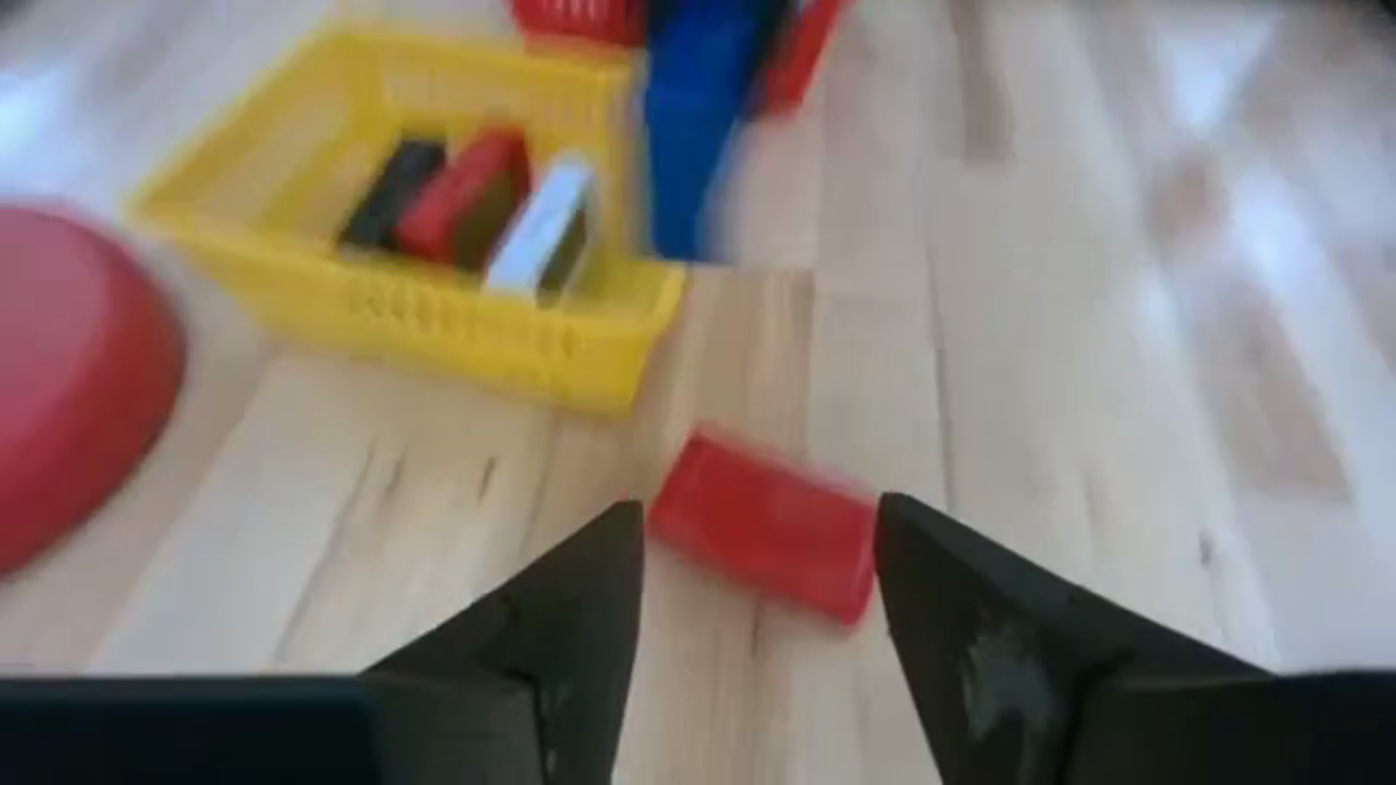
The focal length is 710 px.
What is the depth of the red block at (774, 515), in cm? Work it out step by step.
Physical span ≈ 3.6 cm
Endpoints: (746, 587), (795, 466)
Span in the image = sqrt((795 - 746)^2 + (587 - 466)^2) = 131 px
Distance = focal length * physical span / span in the image = 710 * 3.6 / 131 = 19.5 cm
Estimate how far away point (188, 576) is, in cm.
18.8
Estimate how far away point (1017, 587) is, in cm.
7.3
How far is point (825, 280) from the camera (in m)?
0.27
